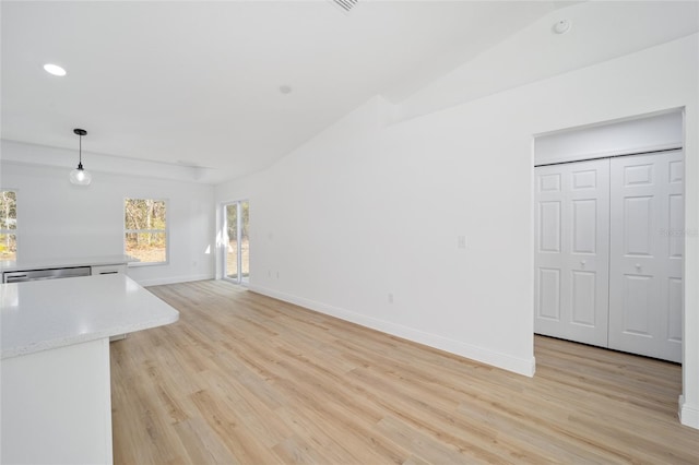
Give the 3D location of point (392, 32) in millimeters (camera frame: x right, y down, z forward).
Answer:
(381, -1769, 2539)

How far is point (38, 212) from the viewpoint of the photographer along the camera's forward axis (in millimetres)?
5133

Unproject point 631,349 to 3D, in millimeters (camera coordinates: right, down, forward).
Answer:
(2858, 1189, 2912)

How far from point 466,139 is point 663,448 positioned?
2620mm

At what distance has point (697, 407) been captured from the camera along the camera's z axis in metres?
1.86

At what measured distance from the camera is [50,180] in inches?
207

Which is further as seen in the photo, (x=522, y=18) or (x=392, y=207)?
(x=392, y=207)

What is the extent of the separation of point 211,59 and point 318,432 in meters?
3.27

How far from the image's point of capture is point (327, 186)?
14.5 feet

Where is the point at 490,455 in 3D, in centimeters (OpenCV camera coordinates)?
(81, 128, 165)

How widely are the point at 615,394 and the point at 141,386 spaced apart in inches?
149

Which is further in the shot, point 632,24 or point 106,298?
point 632,24

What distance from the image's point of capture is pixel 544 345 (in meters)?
3.19

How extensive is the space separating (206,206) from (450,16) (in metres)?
6.80

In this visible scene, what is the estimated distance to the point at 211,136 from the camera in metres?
4.42

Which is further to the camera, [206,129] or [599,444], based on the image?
[206,129]

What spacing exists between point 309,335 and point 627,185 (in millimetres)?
3800

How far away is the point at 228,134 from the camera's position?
4.37 meters

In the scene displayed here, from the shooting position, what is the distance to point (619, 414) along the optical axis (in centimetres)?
200

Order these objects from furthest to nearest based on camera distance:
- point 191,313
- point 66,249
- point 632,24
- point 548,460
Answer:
point 66,249
point 191,313
point 632,24
point 548,460

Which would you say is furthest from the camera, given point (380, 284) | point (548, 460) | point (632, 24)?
point (380, 284)

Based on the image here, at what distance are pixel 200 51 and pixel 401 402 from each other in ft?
11.3

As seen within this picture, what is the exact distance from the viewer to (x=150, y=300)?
1.60 m
